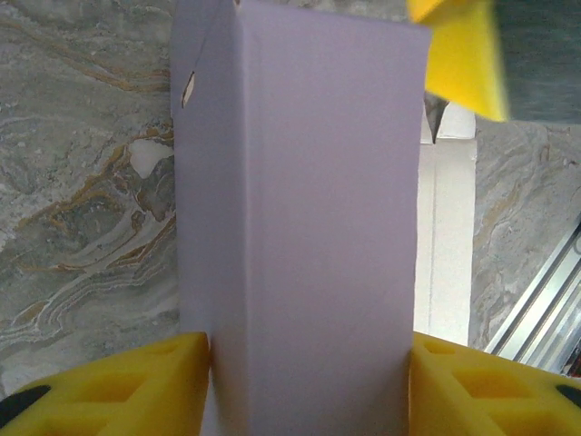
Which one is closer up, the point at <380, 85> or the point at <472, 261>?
point at <380, 85>
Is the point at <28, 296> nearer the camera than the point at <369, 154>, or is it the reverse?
point at <369, 154>
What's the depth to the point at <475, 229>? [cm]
28.6
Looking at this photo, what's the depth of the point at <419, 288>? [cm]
26.5
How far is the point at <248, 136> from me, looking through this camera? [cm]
6.0
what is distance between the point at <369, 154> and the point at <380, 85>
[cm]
1.3
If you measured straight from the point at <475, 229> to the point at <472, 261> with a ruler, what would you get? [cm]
2.6
